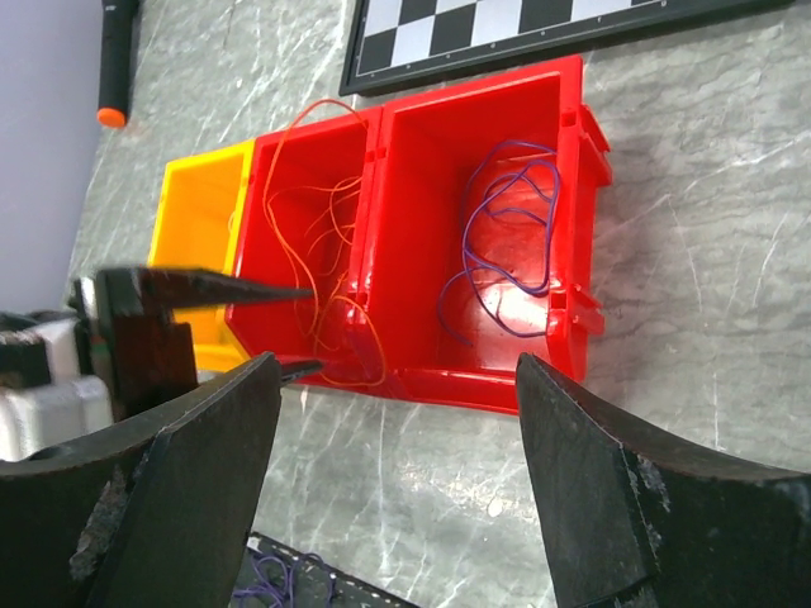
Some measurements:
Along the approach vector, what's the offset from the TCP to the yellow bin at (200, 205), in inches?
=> 10.9 in
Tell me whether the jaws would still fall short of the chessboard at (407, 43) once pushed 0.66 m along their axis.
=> no
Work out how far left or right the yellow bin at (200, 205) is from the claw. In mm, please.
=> 194 mm left
